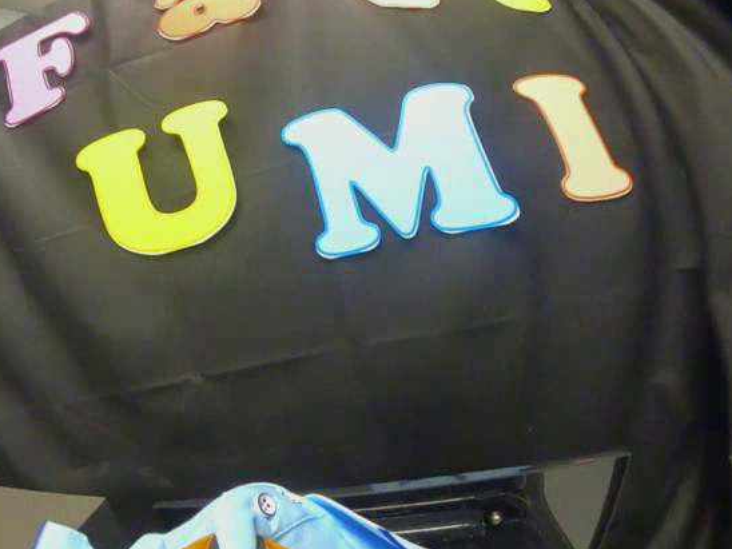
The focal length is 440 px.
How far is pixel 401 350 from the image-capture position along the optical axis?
2.512ft

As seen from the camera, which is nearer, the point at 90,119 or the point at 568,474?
the point at 568,474

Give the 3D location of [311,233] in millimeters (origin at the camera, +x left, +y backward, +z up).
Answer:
(91, -766, 84)

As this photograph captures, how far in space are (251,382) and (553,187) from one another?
2.316 ft

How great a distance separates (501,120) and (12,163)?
993mm

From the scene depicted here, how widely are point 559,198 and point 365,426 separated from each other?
2.001 ft

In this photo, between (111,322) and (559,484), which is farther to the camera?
(111,322)

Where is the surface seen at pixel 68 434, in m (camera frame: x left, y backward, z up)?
(0.619, -0.705, -0.371)

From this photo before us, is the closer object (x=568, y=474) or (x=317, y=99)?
(x=568, y=474)

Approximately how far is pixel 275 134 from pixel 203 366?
1.715 feet

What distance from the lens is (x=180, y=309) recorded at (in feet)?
2.51

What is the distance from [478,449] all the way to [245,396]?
0.47 meters

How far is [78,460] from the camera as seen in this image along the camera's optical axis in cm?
70.4

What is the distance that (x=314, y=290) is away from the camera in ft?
2.52

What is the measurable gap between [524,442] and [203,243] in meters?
0.75

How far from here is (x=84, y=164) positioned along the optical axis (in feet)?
2.45

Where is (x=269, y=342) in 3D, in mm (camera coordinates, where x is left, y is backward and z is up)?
(175, -772, -141)

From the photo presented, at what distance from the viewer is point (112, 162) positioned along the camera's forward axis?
0.75 meters

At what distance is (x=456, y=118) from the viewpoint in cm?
74.0

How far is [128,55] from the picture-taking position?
75.1 centimetres

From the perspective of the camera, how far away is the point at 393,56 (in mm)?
749
